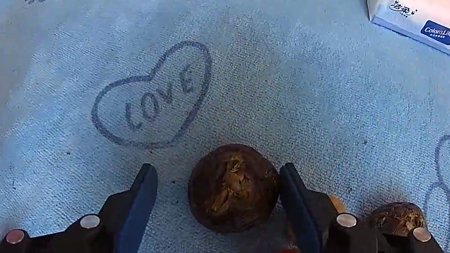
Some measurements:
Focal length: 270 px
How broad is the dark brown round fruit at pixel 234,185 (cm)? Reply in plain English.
The true width of the dark brown round fruit at pixel 234,185 is 3.9 centimetres.
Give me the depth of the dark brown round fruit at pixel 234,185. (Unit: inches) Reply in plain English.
The distance from the camera to the dark brown round fruit at pixel 234,185 is 4.1 inches.
